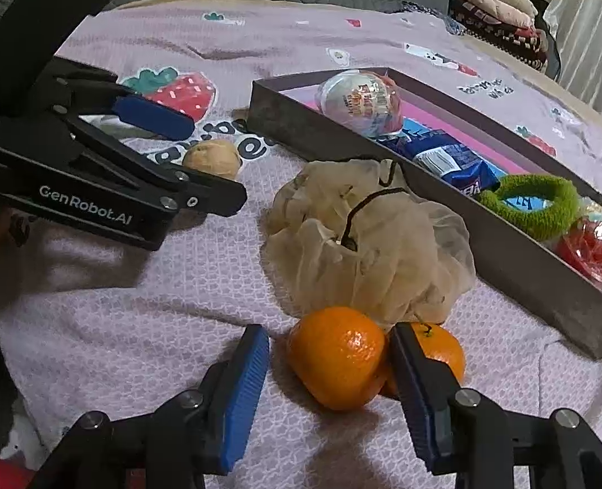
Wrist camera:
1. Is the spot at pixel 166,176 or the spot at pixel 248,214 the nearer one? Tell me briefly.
The spot at pixel 166,176, by the look of it.
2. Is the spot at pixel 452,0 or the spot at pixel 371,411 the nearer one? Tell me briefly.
The spot at pixel 371,411, by the look of it.
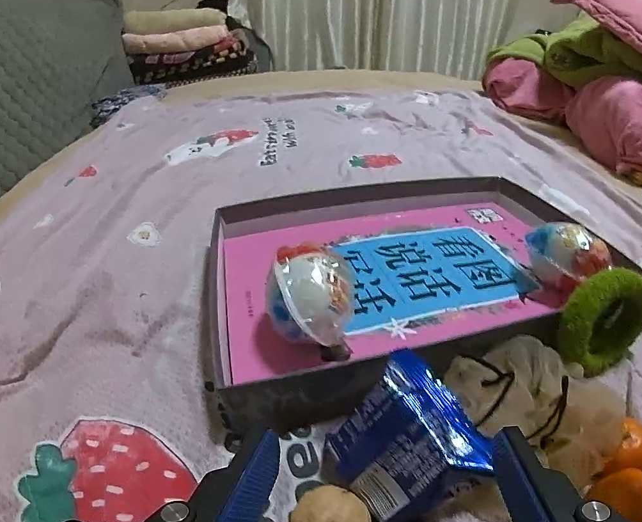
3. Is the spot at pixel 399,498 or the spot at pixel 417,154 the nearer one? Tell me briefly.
The spot at pixel 399,498, by the look of it.
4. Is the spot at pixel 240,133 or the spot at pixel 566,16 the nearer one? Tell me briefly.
The spot at pixel 240,133, by the look of it.
